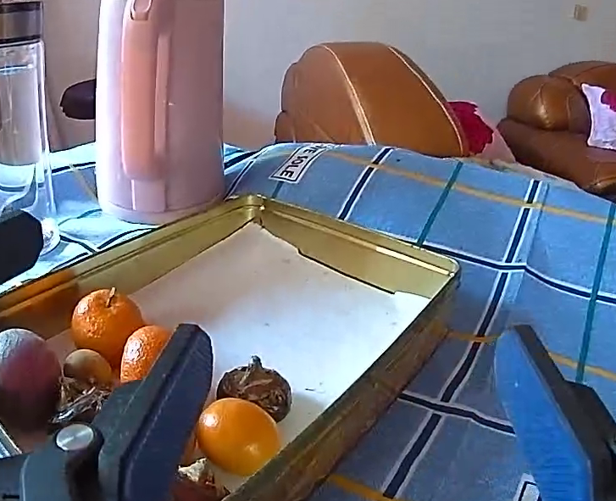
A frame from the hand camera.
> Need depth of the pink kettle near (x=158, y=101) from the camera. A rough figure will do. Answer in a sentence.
In this image, the depth of the pink kettle near (x=158, y=101) is roughly 41 centimetres.
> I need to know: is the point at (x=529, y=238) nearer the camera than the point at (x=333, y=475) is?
No.
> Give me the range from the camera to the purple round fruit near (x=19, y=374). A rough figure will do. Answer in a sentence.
From the viewpoint of this photo, the purple round fruit near (x=19, y=374) is 23 centimetres away.
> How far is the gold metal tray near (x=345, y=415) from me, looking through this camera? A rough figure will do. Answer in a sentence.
Seen from the camera, the gold metal tray near (x=345, y=415) lies at a depth of 23 centimetres.
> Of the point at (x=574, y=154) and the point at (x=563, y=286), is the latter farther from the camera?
No.
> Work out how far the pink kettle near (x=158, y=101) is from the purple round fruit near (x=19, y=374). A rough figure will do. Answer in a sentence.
A straight line from the pink kettle near (x=158, y=101) to the purple round fruit near (x=19, y=374) would be 26 centimetres long.
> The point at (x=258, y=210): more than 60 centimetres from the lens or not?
No.
